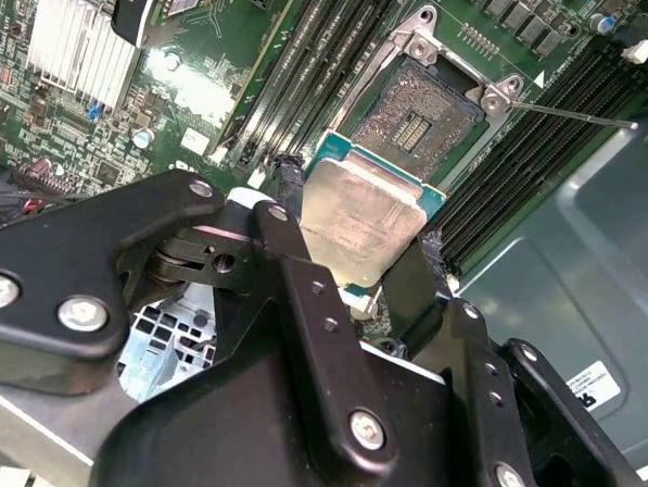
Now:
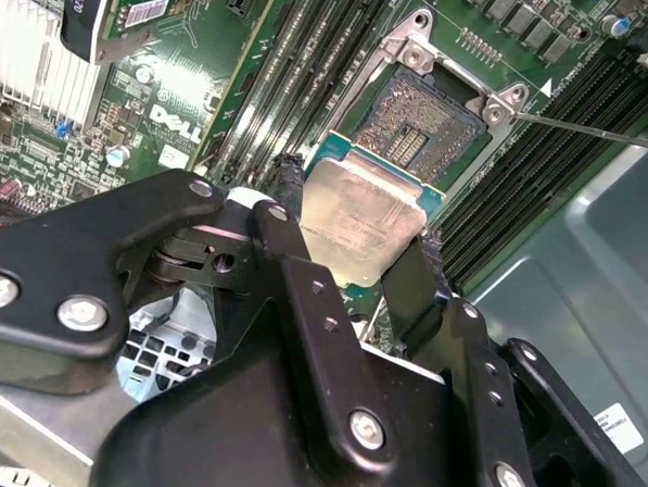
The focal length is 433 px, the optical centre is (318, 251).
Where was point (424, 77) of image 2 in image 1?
[429, 68]
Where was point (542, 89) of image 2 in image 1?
[535, 81]
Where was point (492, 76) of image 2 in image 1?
[490, 68]
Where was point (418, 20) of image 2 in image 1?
[423, 15]
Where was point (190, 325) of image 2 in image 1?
[201, 303]
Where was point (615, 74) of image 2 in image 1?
[602, 67]
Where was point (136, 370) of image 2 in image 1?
[152, 343]
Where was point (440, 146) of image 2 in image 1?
[441, 132]
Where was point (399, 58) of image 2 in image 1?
[406, 50]
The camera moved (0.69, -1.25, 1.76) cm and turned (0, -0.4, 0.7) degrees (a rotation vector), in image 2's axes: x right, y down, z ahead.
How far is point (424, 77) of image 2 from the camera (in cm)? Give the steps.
Same point in image 1: (429, 68)
Lens distortion: small
Without the rotation = (429, 68) rotated by (0, 0.4, -0.7) degrees = (430, 66)
Disparity in y = 66 - 77 = -11 px
Pixels from centre = 66 - 251 = -185 px
Depth = (focal length * move down - pixels from centre * move ahead) / disparity = (433 * (-1.25) - (-185) * 1.76) / (-11) = (-541.25 - (-325.6)) / (-11) = -215.65 / (-11) = 19.6 cm
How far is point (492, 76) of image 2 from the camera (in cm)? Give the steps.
Same point in image 1: (490, 68)
Lens distortion: small
Without the rotation = (490, 68) rotated by (0, 0.4, -0.7) degrees = (491, 65)
Disparity in y = 65 - 76 = -11 px
Pixels from centre = 65 - 251 = -186 px
Depth = (focal length * move down - pixels from centre * move ahead) / disparity = (433 * (-1.25) - (-186) * 1.76) / (-11) = (-541.25 - (-327.36)) / (-11) = -213.89 / (-11) = 19.4 cm
